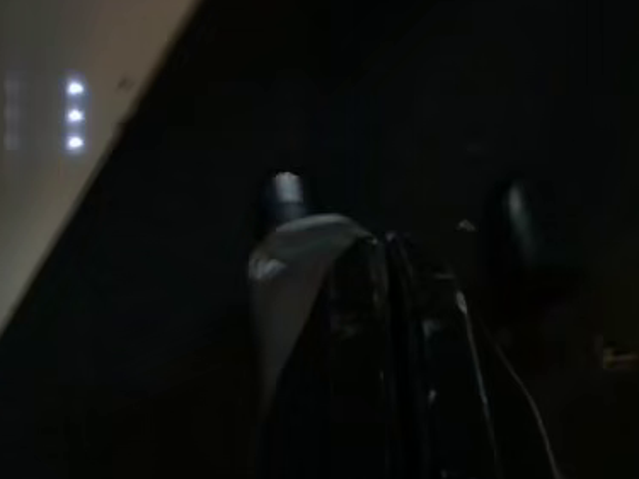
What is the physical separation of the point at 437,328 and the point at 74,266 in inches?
23.22

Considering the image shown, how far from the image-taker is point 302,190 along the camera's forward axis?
650 mm

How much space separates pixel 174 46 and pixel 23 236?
0.217 metres

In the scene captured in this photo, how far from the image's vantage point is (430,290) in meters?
0.087

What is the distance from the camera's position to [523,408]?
7.4 centimetres

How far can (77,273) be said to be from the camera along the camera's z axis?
62.3 cm

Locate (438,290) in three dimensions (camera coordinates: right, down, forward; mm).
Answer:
(15, 6, 87)

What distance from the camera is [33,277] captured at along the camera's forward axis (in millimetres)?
620

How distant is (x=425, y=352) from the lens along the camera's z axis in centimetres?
7.8

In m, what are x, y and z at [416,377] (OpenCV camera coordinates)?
(0.011, 0.015, 0.076)

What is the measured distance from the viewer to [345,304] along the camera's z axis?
0.278 feet

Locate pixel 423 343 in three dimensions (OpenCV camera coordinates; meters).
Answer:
(0.012, 0.012, 0.079)

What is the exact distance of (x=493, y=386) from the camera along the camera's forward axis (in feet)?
0.247

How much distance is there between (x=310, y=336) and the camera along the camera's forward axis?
8.4 centimetres
